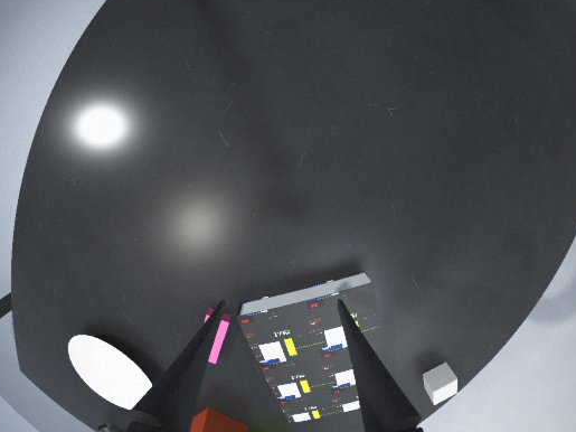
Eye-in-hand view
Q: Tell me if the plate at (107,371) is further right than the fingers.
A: no
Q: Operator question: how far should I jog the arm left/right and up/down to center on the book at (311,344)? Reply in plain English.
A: Adjust 3.0 cm right and 10.1 cm down.
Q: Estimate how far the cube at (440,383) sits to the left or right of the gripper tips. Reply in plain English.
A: About 23.1 cm right, I think.
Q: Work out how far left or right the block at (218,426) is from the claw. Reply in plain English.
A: That's 10.2 cm left.
